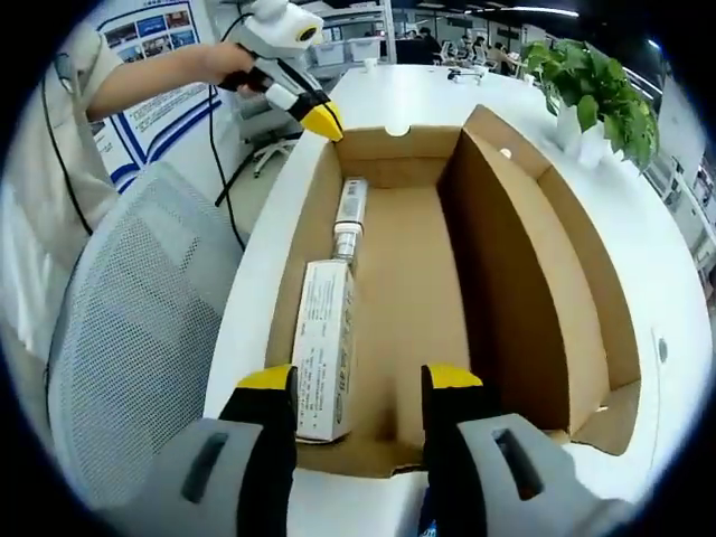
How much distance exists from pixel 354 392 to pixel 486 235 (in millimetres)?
171

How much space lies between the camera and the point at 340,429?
0.12m

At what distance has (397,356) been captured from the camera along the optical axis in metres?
0.18

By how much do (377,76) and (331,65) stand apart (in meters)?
1.29

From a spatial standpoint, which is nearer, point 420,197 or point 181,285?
point 181,285

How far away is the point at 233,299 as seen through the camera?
0.23 m

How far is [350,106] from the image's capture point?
1.753ft

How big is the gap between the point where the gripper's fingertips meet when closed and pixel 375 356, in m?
0.06

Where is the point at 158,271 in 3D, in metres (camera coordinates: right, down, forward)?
(-0.216, 0.008, 0.186)

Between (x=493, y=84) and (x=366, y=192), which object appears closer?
(x=366, y=192)

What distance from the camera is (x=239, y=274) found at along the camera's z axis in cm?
25.0

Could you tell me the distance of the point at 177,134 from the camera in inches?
41.92

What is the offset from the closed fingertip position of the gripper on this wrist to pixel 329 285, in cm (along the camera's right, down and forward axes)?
(-3.0, -4.1, 2.4)

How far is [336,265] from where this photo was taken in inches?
6.32

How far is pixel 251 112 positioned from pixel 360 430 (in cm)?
226.4

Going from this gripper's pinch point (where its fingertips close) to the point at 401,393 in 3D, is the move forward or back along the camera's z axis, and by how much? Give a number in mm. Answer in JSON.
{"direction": "forward", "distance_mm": 33}

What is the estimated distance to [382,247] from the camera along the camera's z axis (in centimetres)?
24.2

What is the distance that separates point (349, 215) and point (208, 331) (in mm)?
214

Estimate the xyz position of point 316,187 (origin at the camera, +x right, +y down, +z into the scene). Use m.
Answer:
(-0.037, -0.066, 0.192)

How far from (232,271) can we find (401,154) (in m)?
0.25

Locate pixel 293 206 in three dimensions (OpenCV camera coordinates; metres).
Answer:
(-0.088, -0.079, 0.305)

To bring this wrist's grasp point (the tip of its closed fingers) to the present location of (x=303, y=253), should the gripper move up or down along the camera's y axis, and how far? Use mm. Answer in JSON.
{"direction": "up", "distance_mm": 63}

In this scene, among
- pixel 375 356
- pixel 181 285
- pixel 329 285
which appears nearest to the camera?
pixel 329 285

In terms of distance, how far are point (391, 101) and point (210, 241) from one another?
578 millimetres

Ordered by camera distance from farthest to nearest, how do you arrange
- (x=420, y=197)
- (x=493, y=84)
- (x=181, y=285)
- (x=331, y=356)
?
(x=493, y=84)
(x=420, y=197)
(x=181, y=285)
(x=331, y=356)

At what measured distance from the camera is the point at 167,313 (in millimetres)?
191

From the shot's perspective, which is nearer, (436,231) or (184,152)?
(436,231)
